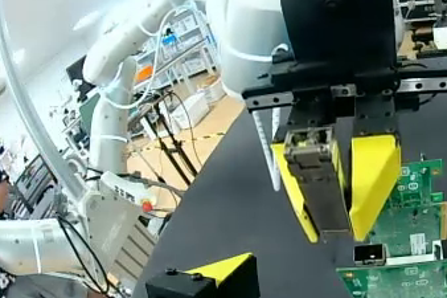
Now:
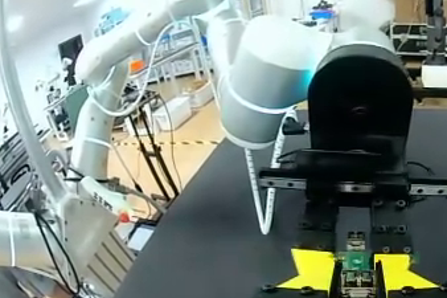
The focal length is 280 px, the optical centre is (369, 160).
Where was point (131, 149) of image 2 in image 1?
[154, 151]
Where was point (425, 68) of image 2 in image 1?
[436, 30]
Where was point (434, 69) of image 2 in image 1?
[445, 30]
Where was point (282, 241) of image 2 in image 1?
hidden
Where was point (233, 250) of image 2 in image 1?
[253, 215]
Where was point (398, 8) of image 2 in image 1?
out of view
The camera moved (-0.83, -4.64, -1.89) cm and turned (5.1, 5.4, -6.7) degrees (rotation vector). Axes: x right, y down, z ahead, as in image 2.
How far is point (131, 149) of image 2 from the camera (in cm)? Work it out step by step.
In image 1: (154, 151)
Lens distortion: too large to triangulate
Depth by eye ~ 226.5 cm
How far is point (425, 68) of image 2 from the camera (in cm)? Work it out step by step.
In image 1: (436, 30)
Lens distortion: too large to triangulate
Depth by eye ~ 234.3 cm
